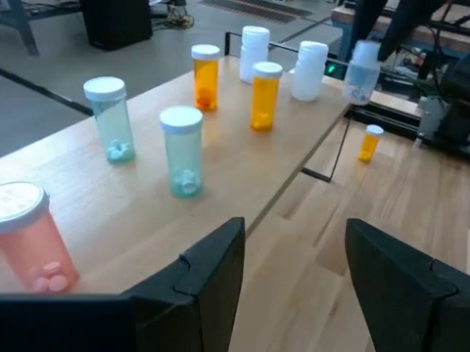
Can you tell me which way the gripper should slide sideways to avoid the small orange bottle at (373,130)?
left
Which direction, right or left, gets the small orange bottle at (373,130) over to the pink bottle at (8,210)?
left
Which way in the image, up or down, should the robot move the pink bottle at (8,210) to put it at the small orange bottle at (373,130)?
up
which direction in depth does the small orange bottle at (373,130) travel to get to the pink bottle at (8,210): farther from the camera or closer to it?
closer
